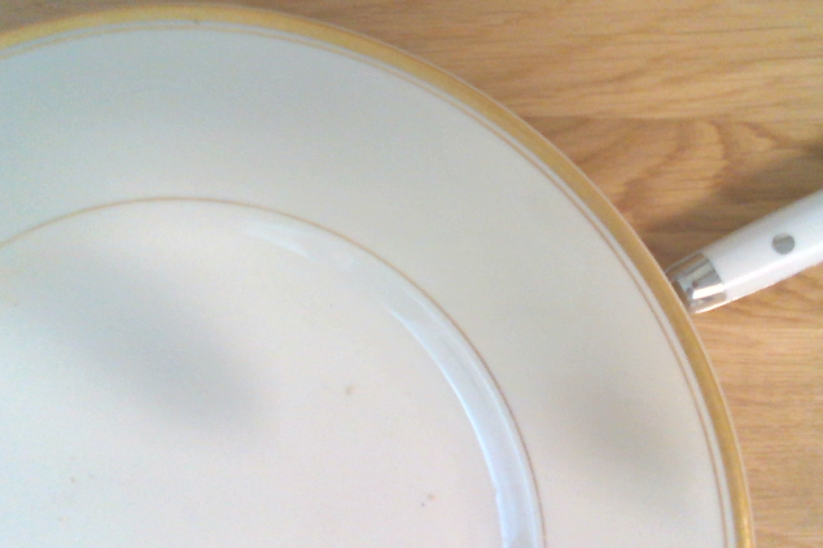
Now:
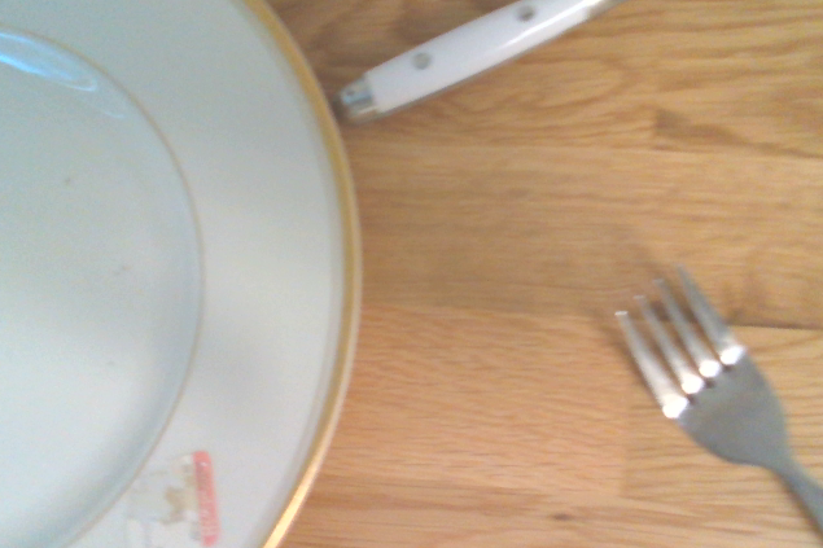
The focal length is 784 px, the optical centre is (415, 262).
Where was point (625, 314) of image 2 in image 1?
out of view
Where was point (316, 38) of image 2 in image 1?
[621, 197]
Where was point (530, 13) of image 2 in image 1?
out of view
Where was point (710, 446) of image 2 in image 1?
out of view
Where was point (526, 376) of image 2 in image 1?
out of view
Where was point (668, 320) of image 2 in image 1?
out of view
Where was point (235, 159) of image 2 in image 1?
[568, 382]
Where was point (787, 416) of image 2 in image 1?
out of view
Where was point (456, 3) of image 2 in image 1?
[792, 146]
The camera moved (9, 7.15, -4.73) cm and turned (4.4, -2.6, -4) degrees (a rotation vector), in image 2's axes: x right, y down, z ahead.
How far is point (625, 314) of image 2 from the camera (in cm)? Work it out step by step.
Same point in image 1: out of view, so can't triangulate
Depth by eye ≈ 22.6 cm
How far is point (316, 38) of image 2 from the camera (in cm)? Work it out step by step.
Same point in image 1: (621, 197)
Lens distortion: small
Corrected for the turn = (621, 197) rotated by (-4.4, 2.6, 4) degrees = (661, 273)
Shift in x = 661 - 316 = 345 px
Pixels from centre = 661 - 415 = 246 px
Depth = (focal length · move right - pixels from centre · move ahead) / shift = (784 · 9 - 246 · (-4.73)) / 345 = (7056 - (-1163.58)) / 345 = 8219.58 / 345 = 23.8 cm
